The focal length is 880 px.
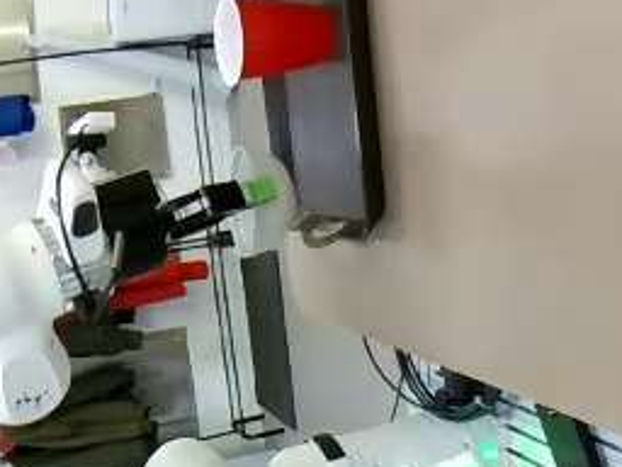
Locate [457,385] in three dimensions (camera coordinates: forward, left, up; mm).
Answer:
(1020, -174, -177)

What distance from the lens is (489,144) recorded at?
681mm

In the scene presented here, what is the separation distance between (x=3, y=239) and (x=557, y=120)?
1.489 ft

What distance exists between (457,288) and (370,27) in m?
0.275

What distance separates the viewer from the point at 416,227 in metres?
0.820

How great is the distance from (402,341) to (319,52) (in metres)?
0.316

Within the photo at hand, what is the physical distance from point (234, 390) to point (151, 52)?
1.759 m

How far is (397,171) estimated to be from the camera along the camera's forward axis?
0.843m

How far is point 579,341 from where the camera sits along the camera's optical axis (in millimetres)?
600

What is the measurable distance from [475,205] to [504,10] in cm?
16.4

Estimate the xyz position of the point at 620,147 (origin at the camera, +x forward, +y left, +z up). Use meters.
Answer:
(0.538, -0.195, 0.059)

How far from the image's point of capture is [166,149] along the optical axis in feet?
14.214

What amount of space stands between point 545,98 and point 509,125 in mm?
53

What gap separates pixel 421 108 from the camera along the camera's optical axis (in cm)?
77.9

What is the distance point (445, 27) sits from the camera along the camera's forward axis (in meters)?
0.721

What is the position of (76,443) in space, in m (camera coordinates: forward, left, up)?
(4.274, 1.198, -1.035)

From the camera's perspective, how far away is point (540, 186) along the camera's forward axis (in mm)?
623

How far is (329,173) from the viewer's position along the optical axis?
989 millimetres
